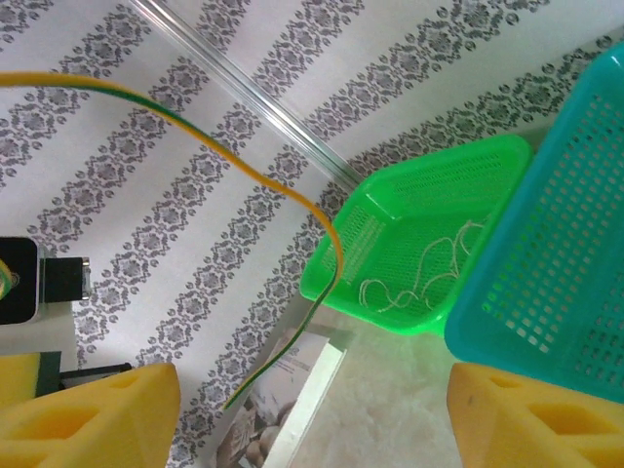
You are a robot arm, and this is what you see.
Depth reading at the spot at pixel (x=403, y=82)?
A. 1060 mm
B. 594 mm
B
Checking: how far is the spot at pixel (x=226, y=170) from my camera right now?
A. 785 mm
B. 367 mm
C. 172 mm
A
ok so the spot at pixel (x=445, y=291) and the spot at pixel (x=76, y=228), which one is further away from the camera in this shot
A. the spot at pixel (x=445, y=291)
B. the spot at pixel (x=76, y=228)
B
